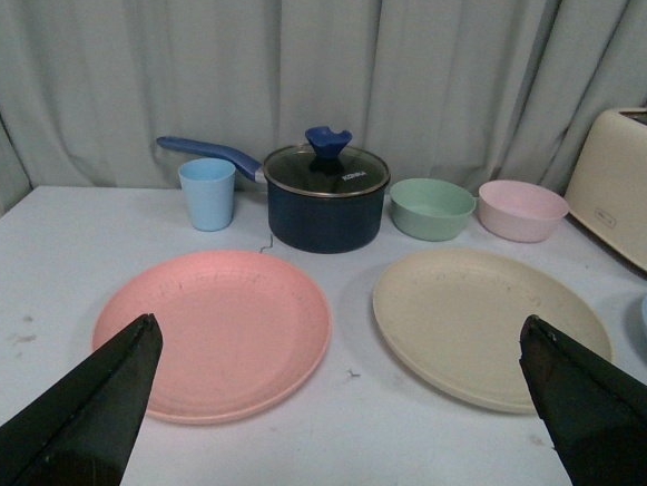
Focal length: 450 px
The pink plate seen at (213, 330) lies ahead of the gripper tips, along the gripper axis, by 26.1 centimetres.
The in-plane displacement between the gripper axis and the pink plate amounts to 8.7 centimetres to the left and 24.9 centimetres down.
